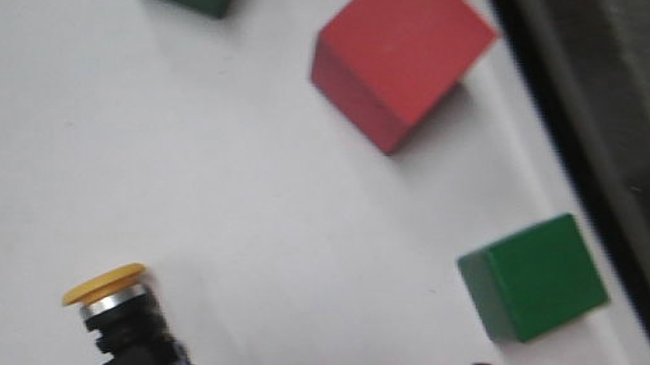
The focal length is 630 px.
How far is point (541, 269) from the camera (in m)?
0.293
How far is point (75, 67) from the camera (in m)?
0.310
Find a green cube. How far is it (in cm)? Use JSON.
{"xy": [533, 281], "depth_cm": 29.2}
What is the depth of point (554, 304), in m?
0.293
